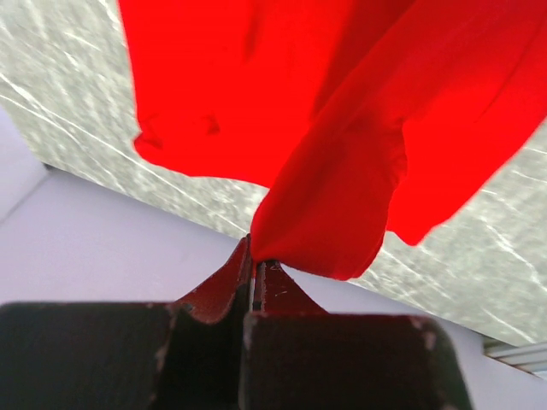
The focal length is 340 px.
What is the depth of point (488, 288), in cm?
35.6
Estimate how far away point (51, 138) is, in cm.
39.2
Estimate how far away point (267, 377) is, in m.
0.030
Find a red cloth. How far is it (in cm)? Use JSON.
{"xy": [374, 111], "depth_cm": 19.1}
